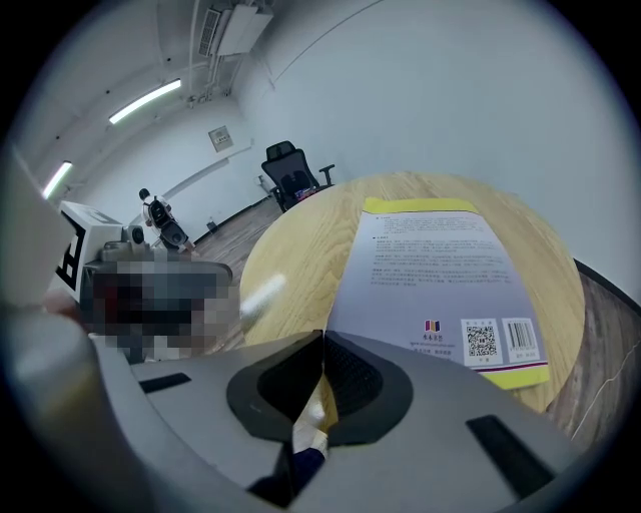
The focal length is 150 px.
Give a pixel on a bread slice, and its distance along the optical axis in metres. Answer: I don't see a bread slice.
Find the depth of the book at 441,286. Use metres. Answer: 0.119 m
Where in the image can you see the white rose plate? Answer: I can't see the white rose plate here.
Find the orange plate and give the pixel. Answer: I can't spot any orange plate.
